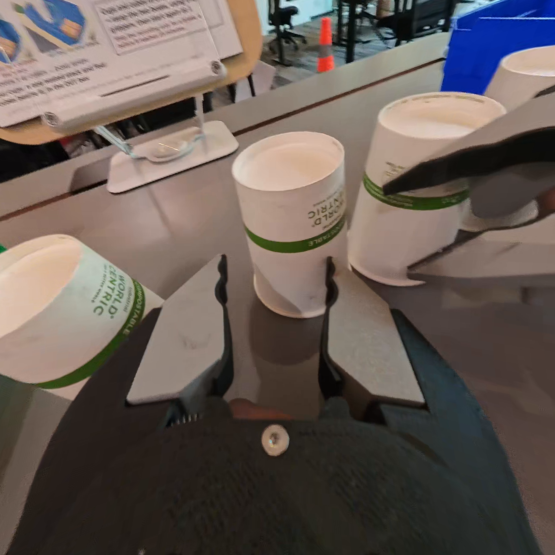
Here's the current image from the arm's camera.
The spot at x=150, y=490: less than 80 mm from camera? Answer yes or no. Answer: yes
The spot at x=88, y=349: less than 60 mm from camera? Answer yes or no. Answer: no
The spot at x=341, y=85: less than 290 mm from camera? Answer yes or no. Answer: no
